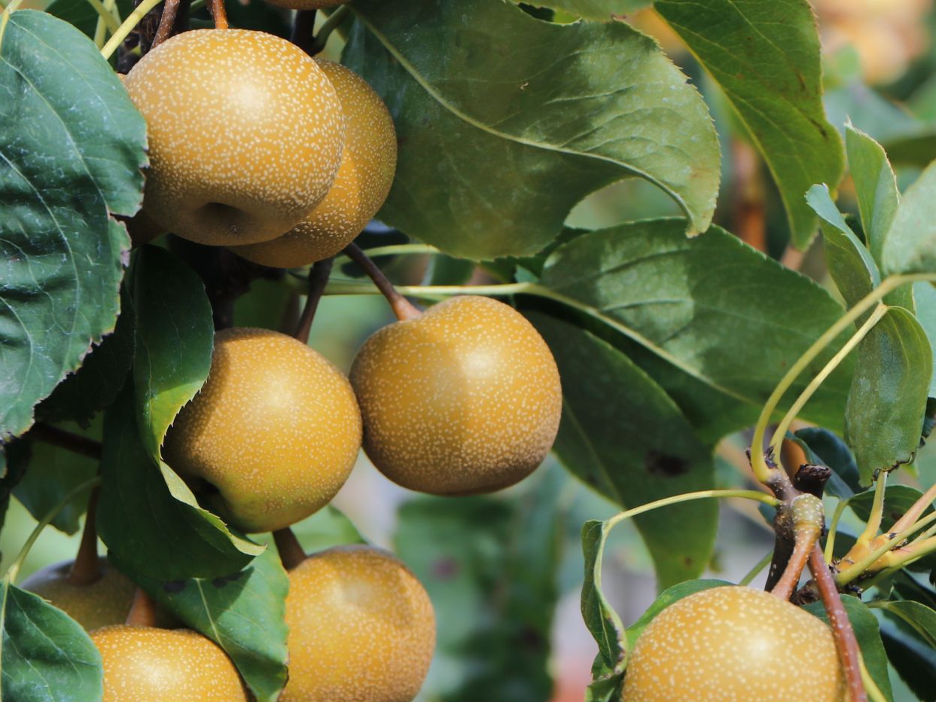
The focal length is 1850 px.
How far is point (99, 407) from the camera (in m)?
0.50
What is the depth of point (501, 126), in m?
0.53
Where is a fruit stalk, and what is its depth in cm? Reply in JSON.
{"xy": [382, 284], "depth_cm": 56.8}
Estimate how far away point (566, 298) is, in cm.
60.5
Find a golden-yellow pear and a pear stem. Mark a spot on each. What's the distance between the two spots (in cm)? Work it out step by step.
Golden-yellow pear: at (737, 700), depth ~ 42.8 cm
Pear stem: at (86, 548), depth ~ 56.0 cm
Difference across the image ~ 17.3 cm
Depth difference = 56.0 - 42.8 = 13.2 cm
Total distance = sqrt(difference across the image**2 + depth difference**2) = sqrt(17.3**2 + 13.2**2) = 21.8 cm
